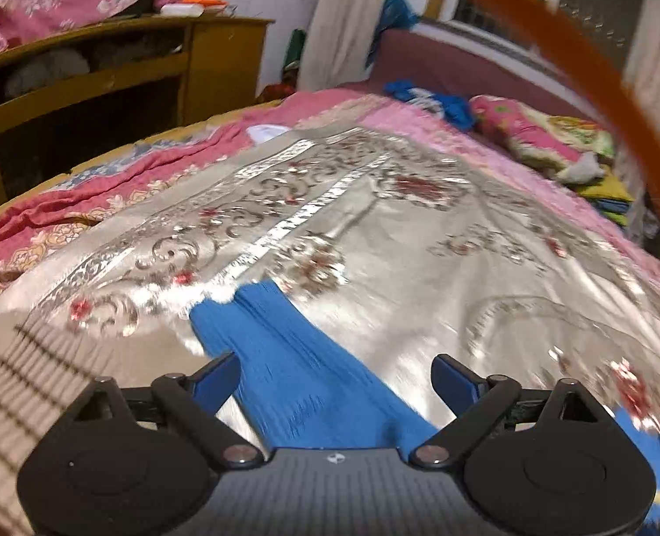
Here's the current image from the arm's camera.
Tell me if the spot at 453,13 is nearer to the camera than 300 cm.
yes

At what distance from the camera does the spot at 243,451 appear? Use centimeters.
around 5.9 cm

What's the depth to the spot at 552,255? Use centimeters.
around 45.4 cm

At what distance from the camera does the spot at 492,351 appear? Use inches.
around 10.5 in

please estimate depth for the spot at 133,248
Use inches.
around 11.0 in

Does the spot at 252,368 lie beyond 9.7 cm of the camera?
yes

